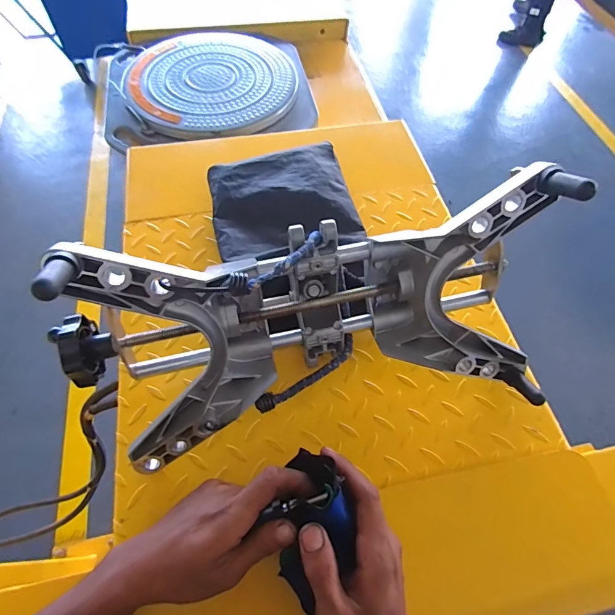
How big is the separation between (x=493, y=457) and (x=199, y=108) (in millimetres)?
744

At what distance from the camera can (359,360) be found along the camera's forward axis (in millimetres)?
495

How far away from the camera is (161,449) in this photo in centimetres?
40.4

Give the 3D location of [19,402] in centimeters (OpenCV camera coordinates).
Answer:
(-114.8, 37.9, 158.8)

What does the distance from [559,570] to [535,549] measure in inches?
1.04

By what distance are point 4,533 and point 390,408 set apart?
1165 millimetres

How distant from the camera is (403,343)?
1.515 feet

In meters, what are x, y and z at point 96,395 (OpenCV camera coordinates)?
(-0.349, 0.146, 0.660)

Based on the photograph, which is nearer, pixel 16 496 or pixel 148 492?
pixel 148 492

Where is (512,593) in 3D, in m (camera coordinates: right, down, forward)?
(0.203, 0.282, 0.394)

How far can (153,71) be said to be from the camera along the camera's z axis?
81.0 cm

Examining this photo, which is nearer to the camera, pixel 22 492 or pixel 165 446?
pixel 165 446

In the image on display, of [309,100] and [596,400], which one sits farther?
[596,400]

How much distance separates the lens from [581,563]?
0.40 m

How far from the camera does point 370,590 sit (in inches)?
11.65

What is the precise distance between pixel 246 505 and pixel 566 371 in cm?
205.5

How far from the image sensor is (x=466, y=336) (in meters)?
0.44

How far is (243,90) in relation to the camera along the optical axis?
2.573 feet

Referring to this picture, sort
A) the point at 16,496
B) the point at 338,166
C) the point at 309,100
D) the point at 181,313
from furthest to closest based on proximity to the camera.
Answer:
the point at 16,496 > the point at 309,100 > the point at 338,166 > the point at 181,313

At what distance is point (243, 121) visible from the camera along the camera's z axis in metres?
0.74

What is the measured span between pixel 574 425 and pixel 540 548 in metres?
1.60

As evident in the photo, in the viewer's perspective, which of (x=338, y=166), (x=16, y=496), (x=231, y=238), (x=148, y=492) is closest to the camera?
(x=148, y=492)

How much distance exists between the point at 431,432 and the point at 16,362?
70.29 inches
